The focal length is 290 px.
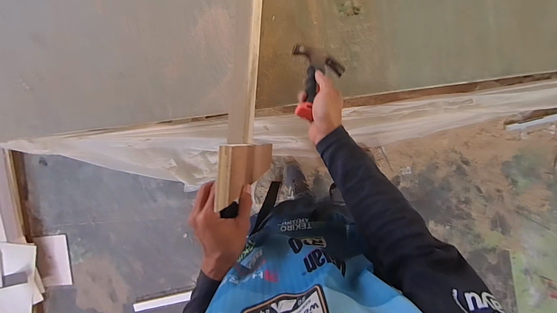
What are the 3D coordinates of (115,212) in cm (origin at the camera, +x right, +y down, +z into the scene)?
(-84.2, 28.8, 149.0)

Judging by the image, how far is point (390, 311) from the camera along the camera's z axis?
13.14 inches

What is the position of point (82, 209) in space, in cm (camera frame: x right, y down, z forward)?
(-106.1, 28.8, 156.0)

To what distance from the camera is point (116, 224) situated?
4.929ft

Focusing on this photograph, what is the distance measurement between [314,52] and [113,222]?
1438 mm

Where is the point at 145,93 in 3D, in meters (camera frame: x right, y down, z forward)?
(-0.305, -0.145, 0.662)

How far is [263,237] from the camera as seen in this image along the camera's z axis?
1.670ft

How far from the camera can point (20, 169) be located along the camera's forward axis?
154.4cm

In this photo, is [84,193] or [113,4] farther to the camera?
[84,193]

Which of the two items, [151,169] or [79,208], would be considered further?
[79,208]

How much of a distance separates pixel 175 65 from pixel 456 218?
1328 millimetres

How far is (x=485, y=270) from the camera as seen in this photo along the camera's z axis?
4.280ft

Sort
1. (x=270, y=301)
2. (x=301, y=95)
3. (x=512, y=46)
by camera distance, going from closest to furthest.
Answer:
(x=270, y=301), (x=301, y=95), (x=512, y=46)

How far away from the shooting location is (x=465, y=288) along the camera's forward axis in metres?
0.336

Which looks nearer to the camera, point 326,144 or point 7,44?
point 326,144

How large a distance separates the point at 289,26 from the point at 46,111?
1.974 feet

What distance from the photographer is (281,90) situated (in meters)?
0.638

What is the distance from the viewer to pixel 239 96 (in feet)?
1.731

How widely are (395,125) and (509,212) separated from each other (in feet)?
2.060

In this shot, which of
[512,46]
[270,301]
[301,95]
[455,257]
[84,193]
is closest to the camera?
[270,301]

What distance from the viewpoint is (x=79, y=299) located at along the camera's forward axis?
153.5cm

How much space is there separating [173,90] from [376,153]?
98.6cm

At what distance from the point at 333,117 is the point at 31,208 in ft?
5.989
